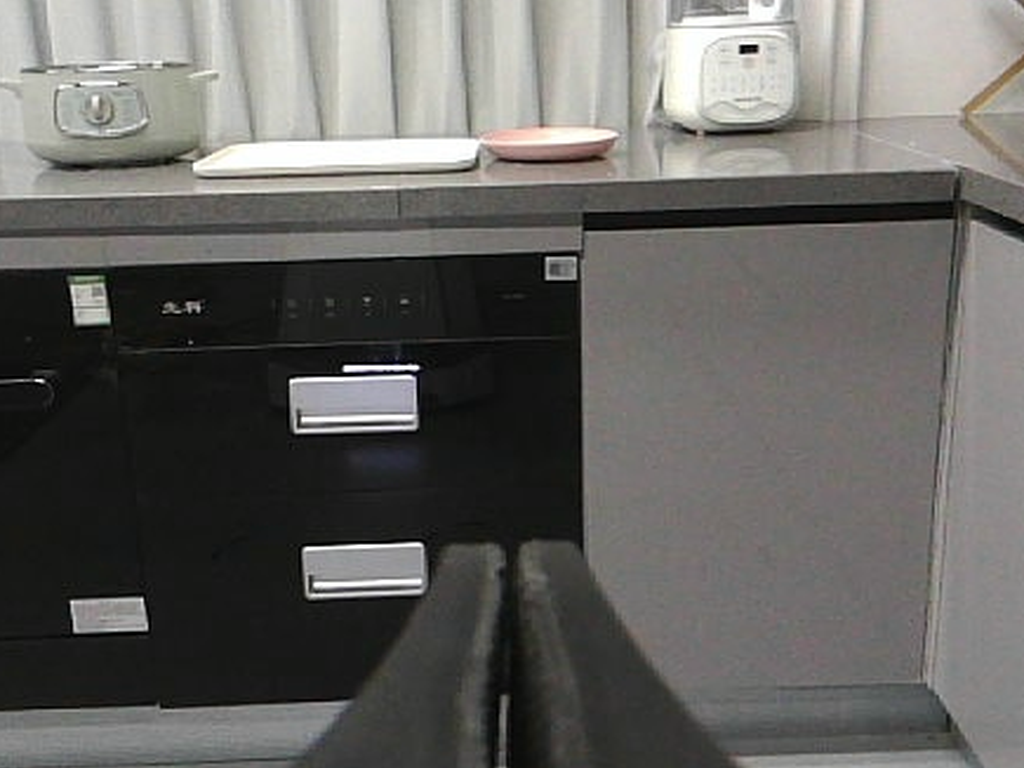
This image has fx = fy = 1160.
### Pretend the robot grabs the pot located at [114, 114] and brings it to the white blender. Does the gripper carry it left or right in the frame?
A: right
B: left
A

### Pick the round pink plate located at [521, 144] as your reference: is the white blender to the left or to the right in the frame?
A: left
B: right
B

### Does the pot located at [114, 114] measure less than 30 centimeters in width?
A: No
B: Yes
B

